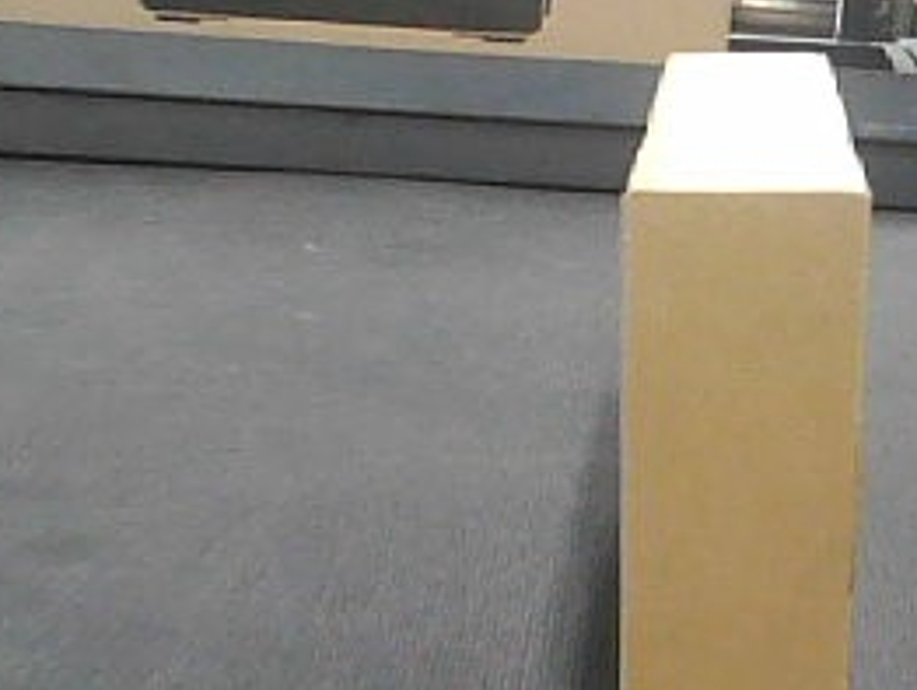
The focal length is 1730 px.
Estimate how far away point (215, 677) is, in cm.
46.5
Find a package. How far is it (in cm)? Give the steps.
Position in the image: (743, 422)
Endpoints: (621, 418), (862, 418)
Size in the image = 862 - 621 = 241 px
True size: about 5.5 cm
Distance = focal length * true size / size in the image = 1730 * 5.5 / 241 = 39.5 cm
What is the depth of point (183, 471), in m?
0.603
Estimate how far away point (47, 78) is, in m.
1.030
